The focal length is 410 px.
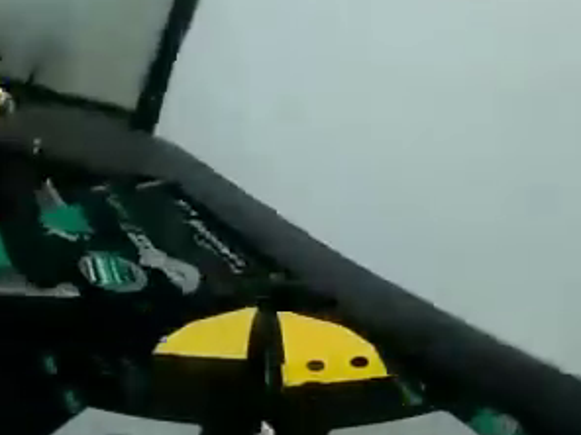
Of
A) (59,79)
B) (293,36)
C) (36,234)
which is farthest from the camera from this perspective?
(59,79)

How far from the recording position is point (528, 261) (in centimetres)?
48.9

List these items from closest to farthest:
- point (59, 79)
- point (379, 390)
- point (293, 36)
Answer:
1. point (379, 390)
2. point (293, 36)
3. point (59, 79)

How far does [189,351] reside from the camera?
8.9 centimetres

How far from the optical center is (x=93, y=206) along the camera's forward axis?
382 millimetres

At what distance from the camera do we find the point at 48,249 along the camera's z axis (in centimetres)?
28.2

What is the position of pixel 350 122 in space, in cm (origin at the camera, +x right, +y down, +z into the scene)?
(9.9, -15.4, 66.1)

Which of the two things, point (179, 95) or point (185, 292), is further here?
point (179, 95)

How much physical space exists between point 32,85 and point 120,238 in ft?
2.371

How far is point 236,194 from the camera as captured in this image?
2.259 feet

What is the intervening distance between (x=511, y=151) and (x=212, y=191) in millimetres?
448

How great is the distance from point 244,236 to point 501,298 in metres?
0.357

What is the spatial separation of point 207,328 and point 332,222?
0.598m

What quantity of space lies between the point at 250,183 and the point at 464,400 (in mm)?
614

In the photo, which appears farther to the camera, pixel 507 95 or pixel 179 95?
pixel 179 95

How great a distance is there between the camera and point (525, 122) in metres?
0.482

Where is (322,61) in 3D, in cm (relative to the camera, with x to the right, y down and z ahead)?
(5.9, -27.2, 69.1)

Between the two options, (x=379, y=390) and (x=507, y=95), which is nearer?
(x=379, y=390)

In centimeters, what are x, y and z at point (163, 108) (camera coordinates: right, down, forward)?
(-32.8, -27.3, 100.8)

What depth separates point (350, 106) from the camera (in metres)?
0.660

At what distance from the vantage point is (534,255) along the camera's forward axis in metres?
0.484

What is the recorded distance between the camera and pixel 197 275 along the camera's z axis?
34.3cm

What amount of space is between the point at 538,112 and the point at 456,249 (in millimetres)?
220
